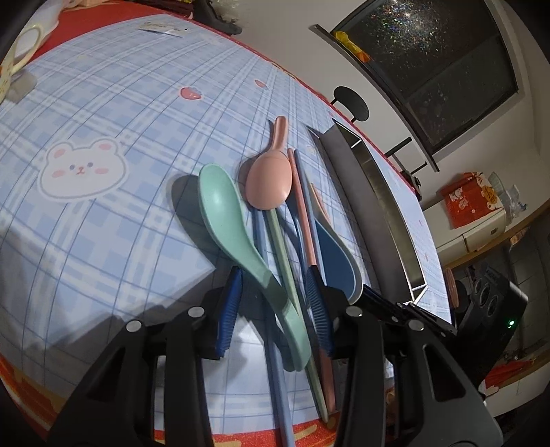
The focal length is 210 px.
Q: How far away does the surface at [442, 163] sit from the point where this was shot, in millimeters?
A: roughly 1436mm
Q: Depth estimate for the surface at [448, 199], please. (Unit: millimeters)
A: roughly 1512mm
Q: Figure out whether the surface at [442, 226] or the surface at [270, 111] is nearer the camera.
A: the surface at [270, 111]
